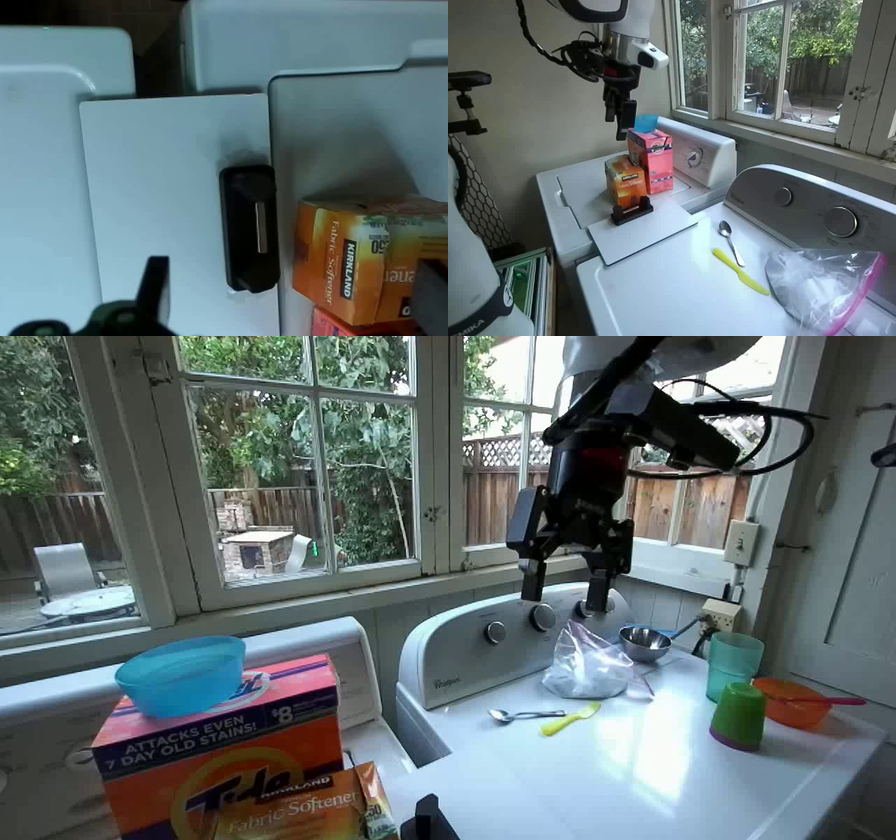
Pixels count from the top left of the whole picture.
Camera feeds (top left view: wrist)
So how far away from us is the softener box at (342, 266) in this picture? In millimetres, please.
442
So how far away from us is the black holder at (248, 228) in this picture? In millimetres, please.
496
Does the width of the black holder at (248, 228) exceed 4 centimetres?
Yes
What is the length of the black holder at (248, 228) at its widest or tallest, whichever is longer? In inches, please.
5.4
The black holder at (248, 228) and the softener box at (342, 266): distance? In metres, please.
0.108
